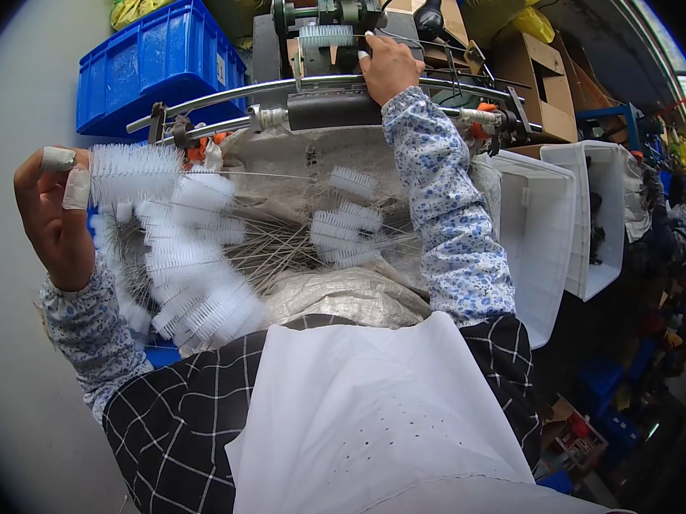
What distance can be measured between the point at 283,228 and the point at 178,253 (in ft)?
0.600

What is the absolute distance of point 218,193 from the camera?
0.302 metres

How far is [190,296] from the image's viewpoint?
1.056 feet

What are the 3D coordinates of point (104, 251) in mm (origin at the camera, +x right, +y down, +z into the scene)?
(-654, -20, 500)

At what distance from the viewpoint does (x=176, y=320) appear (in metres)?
0.322

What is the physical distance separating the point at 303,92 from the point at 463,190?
22.7 centimetres

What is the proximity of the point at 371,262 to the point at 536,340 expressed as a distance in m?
0.790

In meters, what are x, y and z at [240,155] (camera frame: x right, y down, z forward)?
(-0.166, -0.167, 0.384)

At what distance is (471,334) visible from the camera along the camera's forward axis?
0.214m

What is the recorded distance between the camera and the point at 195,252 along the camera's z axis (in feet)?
1.067

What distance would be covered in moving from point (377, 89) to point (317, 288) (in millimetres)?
276

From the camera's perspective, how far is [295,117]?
0.918ft

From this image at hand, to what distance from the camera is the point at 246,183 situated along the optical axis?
1.312 feet

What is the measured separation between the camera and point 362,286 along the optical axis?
0.379 m

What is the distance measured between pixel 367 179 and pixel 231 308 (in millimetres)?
292

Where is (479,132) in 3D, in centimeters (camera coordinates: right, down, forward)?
(24.5, -22.2, 38.7)

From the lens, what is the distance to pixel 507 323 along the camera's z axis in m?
0.209
